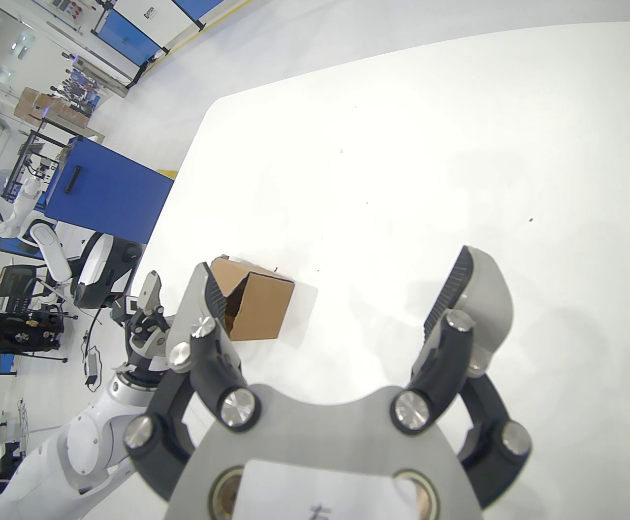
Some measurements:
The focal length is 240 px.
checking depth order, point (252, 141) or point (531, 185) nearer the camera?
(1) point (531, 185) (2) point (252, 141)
(1)

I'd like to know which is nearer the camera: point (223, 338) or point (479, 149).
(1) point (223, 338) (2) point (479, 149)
(1)

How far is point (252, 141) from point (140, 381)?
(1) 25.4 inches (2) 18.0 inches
(2)

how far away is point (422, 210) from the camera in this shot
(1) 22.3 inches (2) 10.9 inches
(2)

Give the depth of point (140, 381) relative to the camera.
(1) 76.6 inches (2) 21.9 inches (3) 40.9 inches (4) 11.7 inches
(4)

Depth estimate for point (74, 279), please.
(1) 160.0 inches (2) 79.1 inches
(2)

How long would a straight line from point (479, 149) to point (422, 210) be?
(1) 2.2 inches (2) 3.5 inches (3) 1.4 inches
(2)

